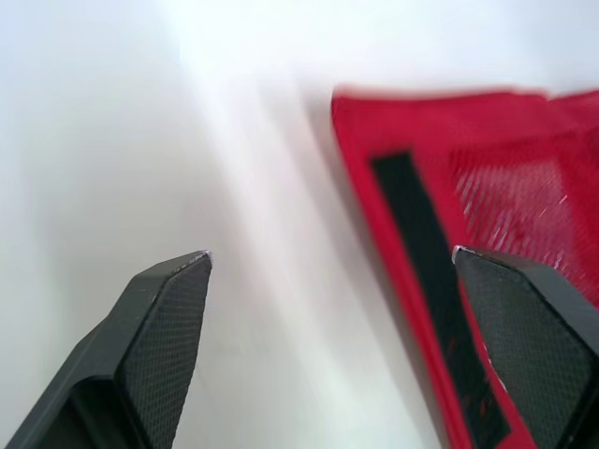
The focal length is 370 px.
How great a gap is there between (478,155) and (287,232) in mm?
102

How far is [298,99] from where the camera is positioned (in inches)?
5.68

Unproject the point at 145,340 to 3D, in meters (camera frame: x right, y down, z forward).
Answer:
(-0.027, 0.019, 0.062)

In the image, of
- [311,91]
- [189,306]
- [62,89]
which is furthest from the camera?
[311,91]

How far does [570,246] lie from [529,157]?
0.159 feet

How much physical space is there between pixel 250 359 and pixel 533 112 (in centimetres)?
19.9

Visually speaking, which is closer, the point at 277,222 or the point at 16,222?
the point at 16,222

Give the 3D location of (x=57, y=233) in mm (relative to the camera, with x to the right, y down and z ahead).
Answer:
(-67, 2, 100)

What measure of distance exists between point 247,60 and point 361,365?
0.121m

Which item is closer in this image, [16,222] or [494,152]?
[16,222]

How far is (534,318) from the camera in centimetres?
6.8

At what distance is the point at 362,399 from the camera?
0.124 metres

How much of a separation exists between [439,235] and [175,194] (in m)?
0.100

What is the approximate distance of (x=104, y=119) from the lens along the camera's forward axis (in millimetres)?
115

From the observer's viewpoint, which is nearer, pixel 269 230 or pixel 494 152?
pixel 269 230

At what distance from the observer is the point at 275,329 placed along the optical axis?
11.7 cm

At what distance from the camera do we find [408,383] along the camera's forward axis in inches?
5.18

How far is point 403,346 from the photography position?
13.5 cm

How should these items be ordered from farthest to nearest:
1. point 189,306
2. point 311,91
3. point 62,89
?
point 311,91, point 62,89, point 189,306

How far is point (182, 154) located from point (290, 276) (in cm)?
5.5

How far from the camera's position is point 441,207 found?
0.152m

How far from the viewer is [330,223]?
136 millimetres

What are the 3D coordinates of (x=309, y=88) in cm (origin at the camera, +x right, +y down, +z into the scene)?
(0.3, -5.6, 14.8)
